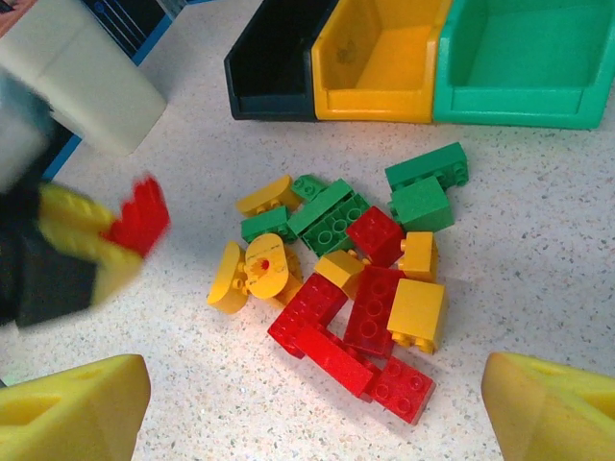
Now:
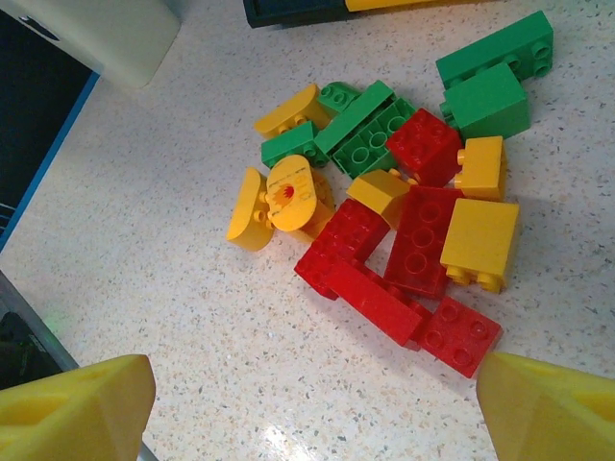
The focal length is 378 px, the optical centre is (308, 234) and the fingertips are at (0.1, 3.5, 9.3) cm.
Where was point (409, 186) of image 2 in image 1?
[364, 266]
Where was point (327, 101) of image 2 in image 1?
[298, 190]
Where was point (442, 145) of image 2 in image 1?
[389, 236]
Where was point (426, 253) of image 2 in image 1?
[376, 320]
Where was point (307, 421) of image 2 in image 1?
out of view
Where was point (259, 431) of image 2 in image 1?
out of view
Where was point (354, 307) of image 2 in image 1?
[318, 365]
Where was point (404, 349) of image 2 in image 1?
[359, 400]
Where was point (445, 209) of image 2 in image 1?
[391, 286]
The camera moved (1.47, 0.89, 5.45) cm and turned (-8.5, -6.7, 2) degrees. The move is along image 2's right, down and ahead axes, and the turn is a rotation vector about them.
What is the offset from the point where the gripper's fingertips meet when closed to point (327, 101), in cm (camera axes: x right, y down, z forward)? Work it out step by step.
Match in image 1: (298, 190)
Lens distortion: small
With the camera's turn undone = (298, 190) rotated by (8.5, 6.7, -2) degrees = (340, 131)
Shift in y = 131 - 101 = 30 px
Pixels from centre = 131 - 234 = -103 px
Depth = (focal length · move down - pixels from centre · move ahead) / shift = (378 · 0.89 - (-103) · 5.45) / 30 = (336.42 - (-561.35)) / 30 = 897.77 / 30 = 29.9 cm
Right of the camera = (x - centre x) · depth / focal length = (327 - 308) · 29.9 / 378 = 1.5 cm
Down from the camera = (y - centre y) · depth / focal length = (101 - 234) · 29.9 / 378 = -10.5 cm
Offset = (right, down, depth) - fingertips = (1.5, -10.5, 29.9) - (0.1, 3.5, 9.3) = (1.4, -14.0, 20.6) cm
Between the fingers? no
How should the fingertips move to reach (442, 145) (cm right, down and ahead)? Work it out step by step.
Match in image 1: (389, 236)
Lens distortion: small
With the camera's turn undone = (389, 236) rotated by (8.5, 6.7, -2) degrees = (437, 175)
Shift in y = 175 - 145 = 30 px
Pixels from centre = 175 - 234 = -59 px
Depth = (focal length · move down - pixels from centre · move ahead) / shift = (378 · 0.89 - (-59) · 5.45) / 30 = (336.42 - (-321.55)) / 30 = 657.97 / 30 = 21.9 cm
Right of the camera = (x - centre x) · depth / focal length = (442 - 308) · 21.9 / 378 = 7.8 cm
Down from the camera = (y - centre y) · depth / focal length = (145 - 234) · 21.9 / 378 = -5.2 cm
Offset = (right, down, depth) - fingertips = (7.8, -5.2, 21.9) - (0.1, 3.5, 9.3) = (7.7, -8.7, 12.6) cm
Between the fingers? no
